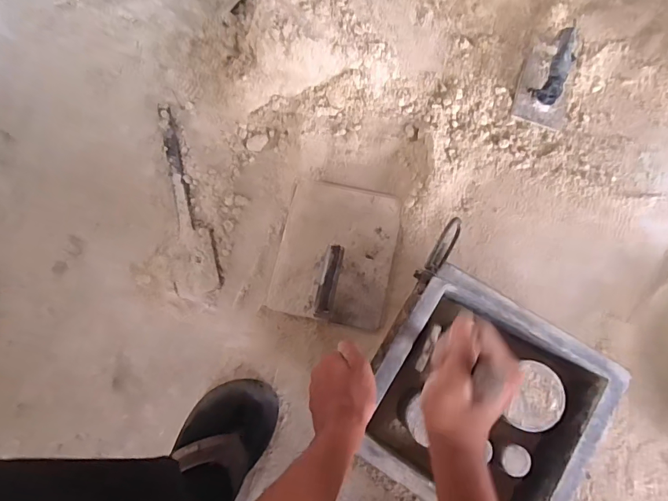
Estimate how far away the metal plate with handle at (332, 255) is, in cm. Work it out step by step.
Edges: (350, 186), (323, 320)
Actual span ≈ 19.5 cm
Span in the image = √((350 - 323)² + (320 - 186)²) = 137 px
Focal length ≈ 430 px
Depth = focal length · actual span / span in the image = 430 · 19.5 / 137 = 61.2 cm
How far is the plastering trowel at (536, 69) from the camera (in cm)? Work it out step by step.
Edges: (574, 23), (557, 130)
Actual span ≈ 17.3 cm
Span in the image = √((574 - 557)² + (130 - 23)²) = 108 px
Depth = focal length · actual span / span in the image = 430 · 17.3 / 108 = 68.9 cm
